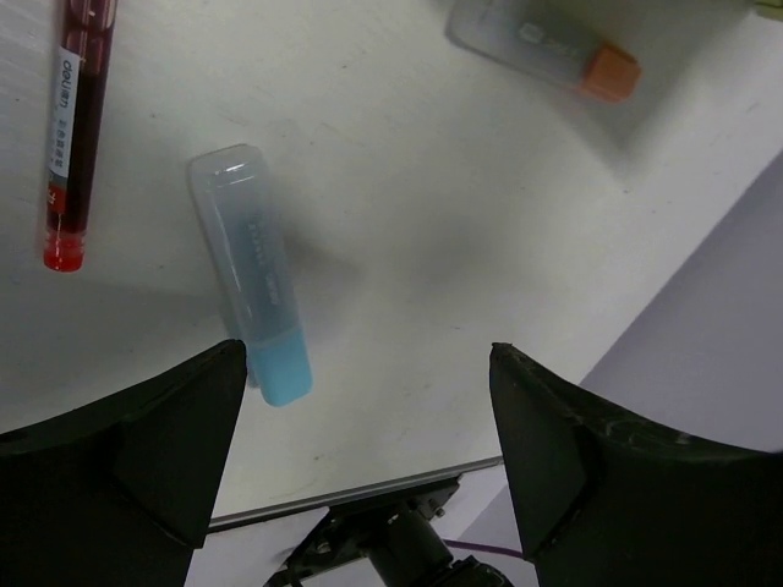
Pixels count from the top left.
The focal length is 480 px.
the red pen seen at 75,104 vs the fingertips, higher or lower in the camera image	Higher.
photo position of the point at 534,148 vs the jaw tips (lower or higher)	Higher.
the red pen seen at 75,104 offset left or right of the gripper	6.6 centimeters to the left.
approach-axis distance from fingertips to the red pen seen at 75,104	2.2 centimeters.
